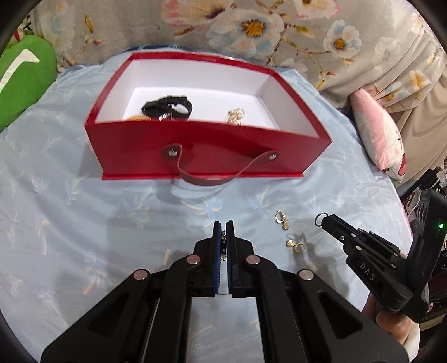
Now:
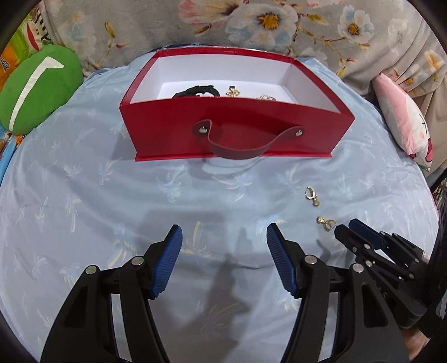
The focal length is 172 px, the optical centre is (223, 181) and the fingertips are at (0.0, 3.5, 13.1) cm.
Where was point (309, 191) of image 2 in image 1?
[279, 215]
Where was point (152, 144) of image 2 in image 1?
[119, 164]
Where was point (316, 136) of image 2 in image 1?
[290, 158]
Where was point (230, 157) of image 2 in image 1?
[199, 183]
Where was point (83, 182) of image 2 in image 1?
[50, 200]
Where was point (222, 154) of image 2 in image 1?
[192, 181]
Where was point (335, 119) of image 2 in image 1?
[312, 143]
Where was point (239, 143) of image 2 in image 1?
[209, 168]
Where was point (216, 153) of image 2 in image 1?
[185, 178]
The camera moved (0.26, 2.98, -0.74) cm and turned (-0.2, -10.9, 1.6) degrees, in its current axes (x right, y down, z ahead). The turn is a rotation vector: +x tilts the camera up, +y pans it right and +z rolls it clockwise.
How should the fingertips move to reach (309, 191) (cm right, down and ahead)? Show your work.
In image 1: (279, 215)
Lens distortion: small
Corrected for the turn = (279, 215) rotated by (0.2, 10.9, -1.6) degrees = (319, 215)
Shift in y = 215 - 191 = 24 px
Pixels from centre = 215 - 181 = 34 px
Depth = (focal length · move down - pixels from centre · move ahead) / shift = (172 · 2.98 - 34 · (-0.74)) / 24 = (512.56 - (-25.16)) / 24 = 537.72 / 24 = 22.4 cm
Right of the camera ≈ 12.2 cm
Down from the camera ≈ 1.4 cm
From the fingertips = (right, down, depth) - fingertips = (12.2, 1.4, 22.4) - (0.0, 3.5, 13.1) = (12.2, -2.1, 9.3) cm
Between the fingers? no
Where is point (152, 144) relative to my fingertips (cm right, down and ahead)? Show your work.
In image 1: (119, 164)
Lens distortion: noticeable, but triangulation still works here
Corrected for the turn = (119, 164) rotated by (0.2, 10.9, -1.6) degrees = (159, 167)
Shift in y = 167 - 144 = 23 px
Pixels from centre = 167 - 181 = -14 px
Depth = (focal length · move down - pixels from centre · move ahead) / shift = (172 · 2.98 - (-14) · (-0.74)) / 23 = (512.56 - 10.36) / 23 = 502.2 / 23 = 21.8 cm
Right of the camera ≈ -9.7 cm
Down from the camera ≈ -5.1 cm
From the fingertips = (right, down, depth) - fingertips = (-9.7, -5.1, 21.8) - (0.0, 3.5, 13.1) = (-9.7, -8.6, 8.7) cm
Between the fingers? no
